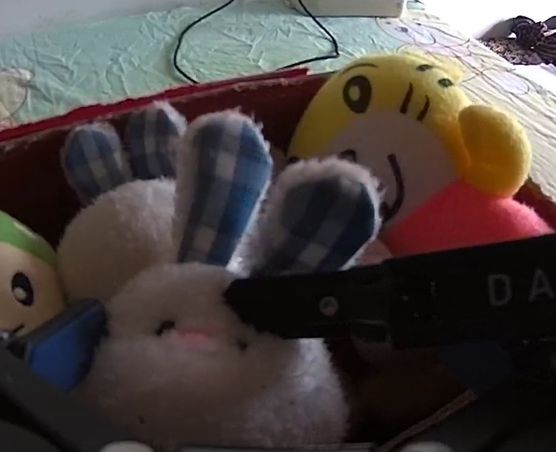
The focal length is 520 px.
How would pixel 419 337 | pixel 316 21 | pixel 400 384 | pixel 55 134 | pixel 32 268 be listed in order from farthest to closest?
pixel 316 21 > pixel 55 134 > pixel 400 384 > pixel 32 268 > pixel 419 337

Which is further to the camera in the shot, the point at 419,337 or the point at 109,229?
the point at 109,229

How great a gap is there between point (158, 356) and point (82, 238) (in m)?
0.075

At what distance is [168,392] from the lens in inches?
4.46

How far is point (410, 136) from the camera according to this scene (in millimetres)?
218

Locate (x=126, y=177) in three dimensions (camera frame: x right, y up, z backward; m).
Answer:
(-0.068, 0.021, -0.223)

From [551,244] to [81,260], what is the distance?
0.149 metres

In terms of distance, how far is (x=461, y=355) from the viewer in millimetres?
106

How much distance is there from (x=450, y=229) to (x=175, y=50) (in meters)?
0.429

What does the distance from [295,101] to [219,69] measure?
0.281 m

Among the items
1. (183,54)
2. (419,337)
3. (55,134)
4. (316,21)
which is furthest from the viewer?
(316,21)

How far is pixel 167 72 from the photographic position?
51.0 centimetres

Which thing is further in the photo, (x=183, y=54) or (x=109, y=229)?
(x=183, y=54)

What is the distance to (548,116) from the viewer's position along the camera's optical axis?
0.543 m

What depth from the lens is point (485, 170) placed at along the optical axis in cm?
21.0

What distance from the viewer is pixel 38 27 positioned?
559mm

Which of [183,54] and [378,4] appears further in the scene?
[378,4]

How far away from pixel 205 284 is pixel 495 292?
0.231 ft

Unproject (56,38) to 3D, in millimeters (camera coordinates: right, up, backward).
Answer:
(-267, 220, -545)

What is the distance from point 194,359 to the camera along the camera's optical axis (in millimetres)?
118

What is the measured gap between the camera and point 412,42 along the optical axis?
0.639 metres

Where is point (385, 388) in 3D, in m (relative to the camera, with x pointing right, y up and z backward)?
(0.042, -0.064, -0.191)

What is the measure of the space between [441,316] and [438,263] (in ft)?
0.035
